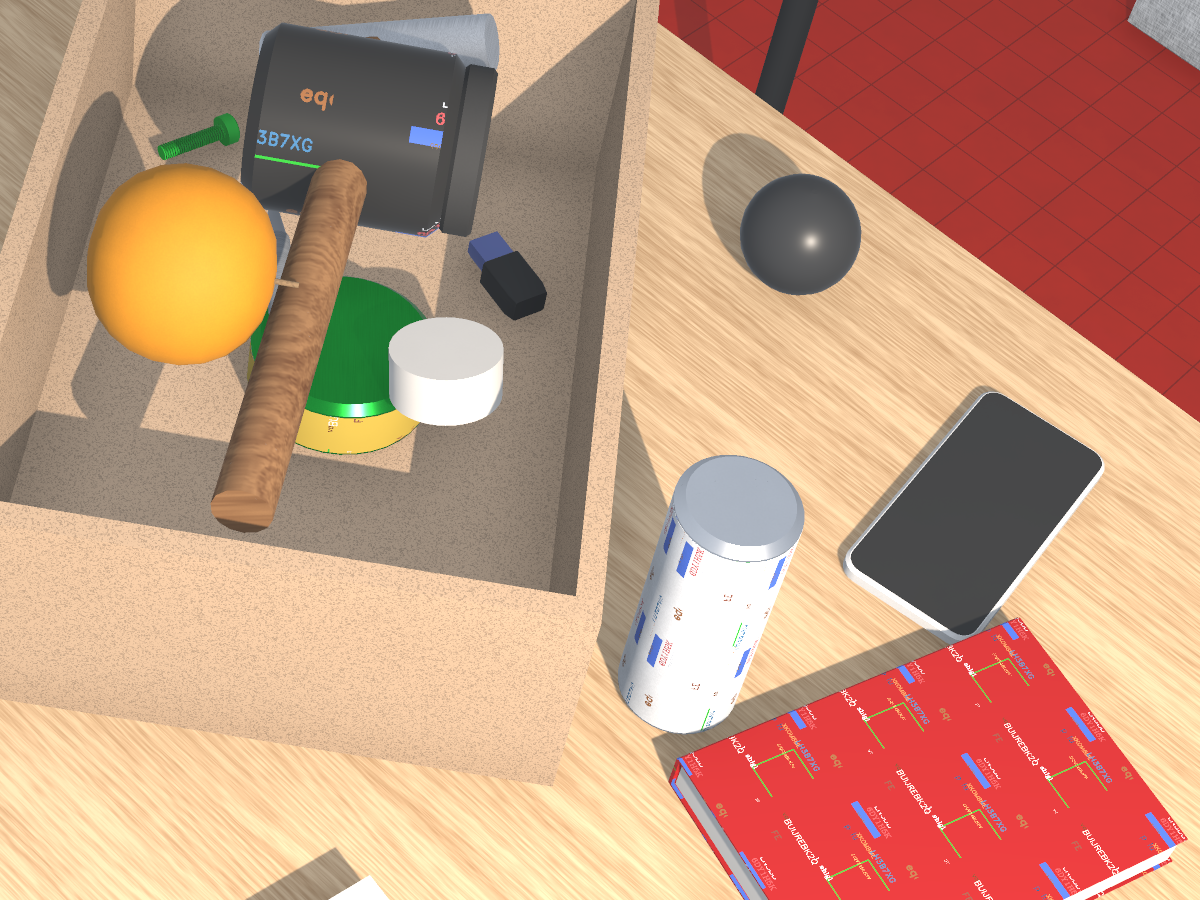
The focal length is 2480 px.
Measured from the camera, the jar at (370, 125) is 42.9 inches away.
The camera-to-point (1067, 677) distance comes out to 44.1 inches.
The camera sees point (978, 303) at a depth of 49.6 inches.
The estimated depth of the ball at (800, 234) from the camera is 47.1 inches.
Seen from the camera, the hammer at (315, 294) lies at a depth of 40.8 inches.
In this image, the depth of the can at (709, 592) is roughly 38.6 inches.
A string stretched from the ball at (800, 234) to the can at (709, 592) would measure 10.8 inches.
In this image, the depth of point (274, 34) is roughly 43.5 inches.
